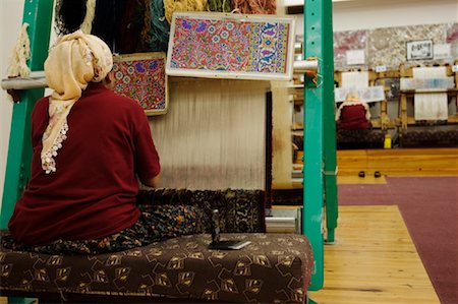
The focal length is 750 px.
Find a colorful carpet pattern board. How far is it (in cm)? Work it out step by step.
Position in the image: (231, 46)
Edges: (169, 45), (293, 48)
Span in the image = sqrt((293 - 169)^2 + (48 - 45)^2) = 124 px
True span: about 62.5 cm
Distance from the camera = focal length * true span / span in the image = 750 * 62.5 / 124 = 378.0 cm
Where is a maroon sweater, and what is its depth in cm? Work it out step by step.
Position in the image: (87, 171)
Edges: (38, 244), (133, 102)
Span in the image = sqrt((133 - 38)^2 + (244 - 102)^2) = 171 px
True span: about 73.5 cm
Distance from the camera = focal length * true span / span in the image = 750 * 73.5 / 171 = 322.4 cm
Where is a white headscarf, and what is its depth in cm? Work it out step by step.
Position in the image: (70, 84)
Edges: (42, 167), (87, 34)
Span in the image = sqrt((87 - 42)^2 + (167 - 34)^2) = 140 px
True span: about 61.7 cm
Distance from the camera = focal length * true span / span in the image = 750 * 61.7 / 140 = 330.5 cm
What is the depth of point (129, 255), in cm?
306.9
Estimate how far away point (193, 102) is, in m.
3.926
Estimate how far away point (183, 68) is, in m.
3.817
